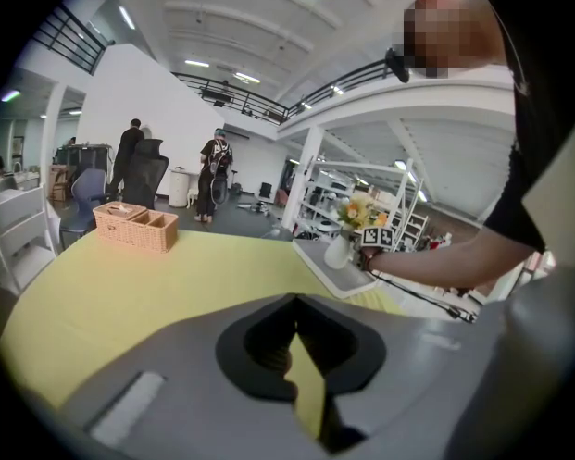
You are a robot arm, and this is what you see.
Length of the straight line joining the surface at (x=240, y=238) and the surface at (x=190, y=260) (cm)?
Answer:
27.1
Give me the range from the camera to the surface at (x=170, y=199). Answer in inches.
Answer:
92.3
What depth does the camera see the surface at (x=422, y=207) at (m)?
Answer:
4.726
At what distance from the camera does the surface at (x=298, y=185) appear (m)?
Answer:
2.912
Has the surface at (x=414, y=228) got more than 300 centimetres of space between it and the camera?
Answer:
Yes.
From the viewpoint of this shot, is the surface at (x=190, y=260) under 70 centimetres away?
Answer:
Yes.
